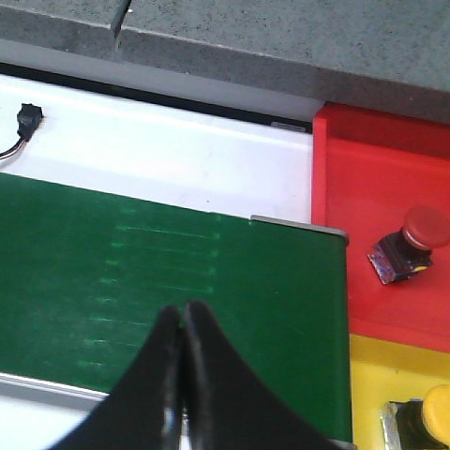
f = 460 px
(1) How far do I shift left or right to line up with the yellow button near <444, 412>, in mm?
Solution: right by 162 mm
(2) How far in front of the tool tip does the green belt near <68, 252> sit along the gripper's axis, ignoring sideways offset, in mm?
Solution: 206 mm
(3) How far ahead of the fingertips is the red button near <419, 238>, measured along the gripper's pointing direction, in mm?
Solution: 237 mm
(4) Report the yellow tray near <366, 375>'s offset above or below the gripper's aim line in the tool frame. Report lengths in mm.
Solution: down by 182 mm
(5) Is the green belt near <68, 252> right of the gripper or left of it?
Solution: left
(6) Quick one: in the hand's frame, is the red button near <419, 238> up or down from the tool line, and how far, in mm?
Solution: down by 75 mm
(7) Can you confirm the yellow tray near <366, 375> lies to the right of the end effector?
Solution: yes
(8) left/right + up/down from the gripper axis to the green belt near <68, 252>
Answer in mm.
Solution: left by 84 mm, down by 73 mm
